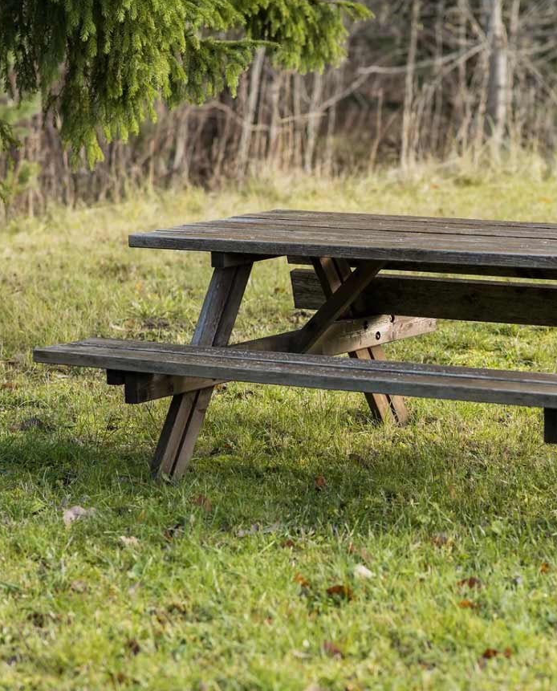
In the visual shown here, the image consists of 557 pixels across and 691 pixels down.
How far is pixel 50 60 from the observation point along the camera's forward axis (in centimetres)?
993

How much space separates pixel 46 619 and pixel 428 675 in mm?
1217

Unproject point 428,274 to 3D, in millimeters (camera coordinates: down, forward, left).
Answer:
(-547, 15802, -1165)

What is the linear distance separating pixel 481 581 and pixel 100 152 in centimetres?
557

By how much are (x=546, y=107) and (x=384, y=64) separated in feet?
20.5

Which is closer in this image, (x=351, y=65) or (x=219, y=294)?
(x=219, y=294)

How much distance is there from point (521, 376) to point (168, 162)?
19.8 metres

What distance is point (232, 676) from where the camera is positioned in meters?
4.91

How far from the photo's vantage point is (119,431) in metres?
8.98

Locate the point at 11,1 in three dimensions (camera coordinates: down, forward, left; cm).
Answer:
(-173, 1023, 134)

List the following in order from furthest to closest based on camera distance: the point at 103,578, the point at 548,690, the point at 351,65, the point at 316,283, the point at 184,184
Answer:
1. the point at 351,65
2. the point at 184,184
3. the point at 316,283
4. the point at 103,578
5. the point at 548,690

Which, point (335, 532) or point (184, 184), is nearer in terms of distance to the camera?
point (335, 532)

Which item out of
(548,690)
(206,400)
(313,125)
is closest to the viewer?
(548,690)

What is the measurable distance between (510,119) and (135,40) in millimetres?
13203

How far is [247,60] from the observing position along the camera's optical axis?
10.7m

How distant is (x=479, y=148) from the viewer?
21.9 metres

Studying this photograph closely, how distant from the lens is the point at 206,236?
7.60m

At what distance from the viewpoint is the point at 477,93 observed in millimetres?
30551

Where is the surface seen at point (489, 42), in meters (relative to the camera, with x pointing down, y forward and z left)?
(-3.75, 25.24, -2.61)

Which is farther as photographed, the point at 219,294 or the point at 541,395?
the point at 219,294

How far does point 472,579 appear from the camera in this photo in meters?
5.84

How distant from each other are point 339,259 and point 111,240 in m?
8.29

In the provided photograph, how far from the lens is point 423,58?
35956 millimetres
